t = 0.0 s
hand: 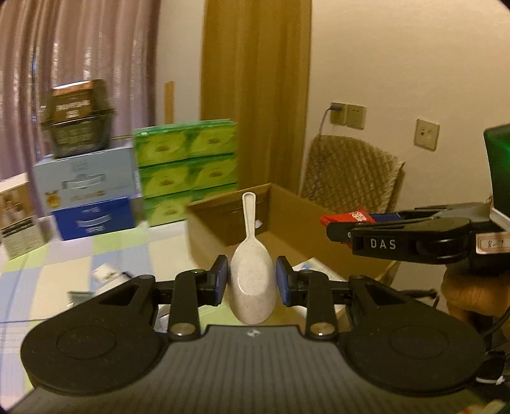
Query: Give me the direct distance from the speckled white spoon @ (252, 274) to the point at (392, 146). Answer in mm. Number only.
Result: 798
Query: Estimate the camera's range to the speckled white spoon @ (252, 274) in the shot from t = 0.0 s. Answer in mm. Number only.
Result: 135
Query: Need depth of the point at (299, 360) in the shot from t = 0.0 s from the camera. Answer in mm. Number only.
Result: 48
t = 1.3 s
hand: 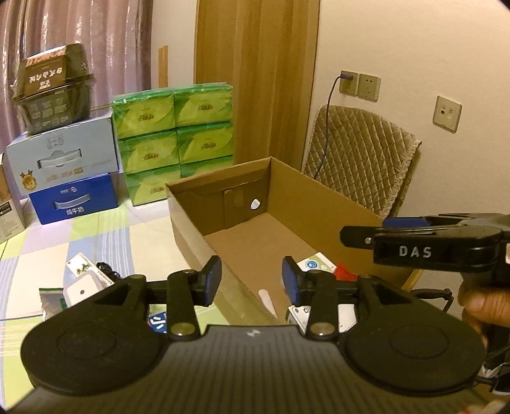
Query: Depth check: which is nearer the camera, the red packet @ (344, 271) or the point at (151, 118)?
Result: red packet @ (344, 271)
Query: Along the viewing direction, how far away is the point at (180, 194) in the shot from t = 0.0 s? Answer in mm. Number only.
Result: 596
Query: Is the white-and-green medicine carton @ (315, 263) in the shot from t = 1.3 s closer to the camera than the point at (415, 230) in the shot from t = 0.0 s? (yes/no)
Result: no
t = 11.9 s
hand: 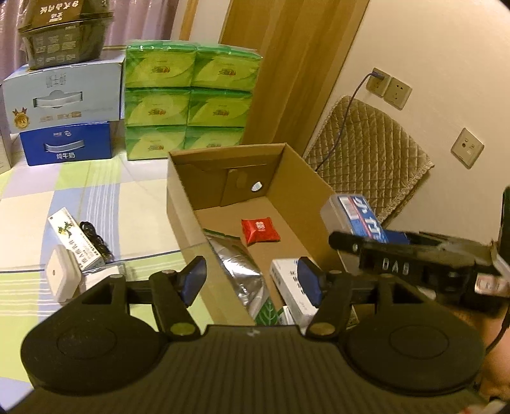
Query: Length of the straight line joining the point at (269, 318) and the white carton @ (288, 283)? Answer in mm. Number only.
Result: 56
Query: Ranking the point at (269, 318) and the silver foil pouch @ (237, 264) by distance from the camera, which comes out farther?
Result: silver foil pouch @ (237, 264)
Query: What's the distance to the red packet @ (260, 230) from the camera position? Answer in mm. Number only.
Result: 398
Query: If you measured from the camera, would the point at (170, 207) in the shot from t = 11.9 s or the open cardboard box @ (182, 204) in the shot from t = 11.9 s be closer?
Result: open cardboard box @ (182, 204) in the shot from t = 11.9 s
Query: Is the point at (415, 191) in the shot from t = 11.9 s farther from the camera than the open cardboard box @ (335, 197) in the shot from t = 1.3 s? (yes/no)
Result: yes
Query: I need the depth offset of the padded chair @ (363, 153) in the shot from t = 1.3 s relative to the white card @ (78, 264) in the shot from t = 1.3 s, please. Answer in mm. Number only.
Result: 403
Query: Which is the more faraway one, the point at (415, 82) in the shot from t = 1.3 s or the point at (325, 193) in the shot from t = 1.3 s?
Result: point at (415, 82) in the shot from t = 1.3 s
